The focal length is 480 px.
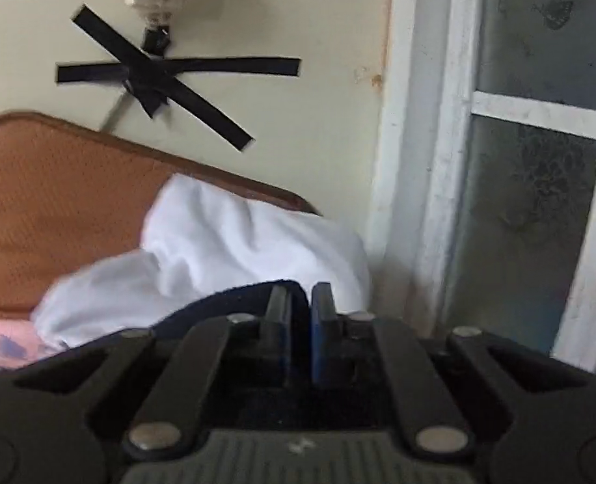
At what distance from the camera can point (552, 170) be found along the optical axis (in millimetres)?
395

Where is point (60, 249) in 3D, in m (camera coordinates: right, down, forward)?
(-0.232, 0.012, 0.436)

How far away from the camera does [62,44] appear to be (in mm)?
388

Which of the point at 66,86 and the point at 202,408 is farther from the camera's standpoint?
the point at 66,86

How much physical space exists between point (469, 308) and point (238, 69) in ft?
1.182

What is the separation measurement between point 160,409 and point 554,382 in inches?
2.46

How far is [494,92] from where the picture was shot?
0.459m

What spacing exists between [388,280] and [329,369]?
19.53 inches

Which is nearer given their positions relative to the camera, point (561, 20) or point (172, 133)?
point (561, 20)

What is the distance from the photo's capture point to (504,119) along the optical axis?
0.451 metres

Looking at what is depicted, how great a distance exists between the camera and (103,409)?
0.065 metres

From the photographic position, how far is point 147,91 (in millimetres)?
430

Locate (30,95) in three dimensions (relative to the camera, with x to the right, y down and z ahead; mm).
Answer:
(-253, -130, 393)

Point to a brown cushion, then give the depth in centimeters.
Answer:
[49, 206], 42.1 centimeters

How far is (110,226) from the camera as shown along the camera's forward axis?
44.8cm

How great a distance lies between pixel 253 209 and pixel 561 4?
0.333m

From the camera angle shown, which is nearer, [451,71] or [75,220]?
[75,220]

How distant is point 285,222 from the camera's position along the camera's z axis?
37.2 cm
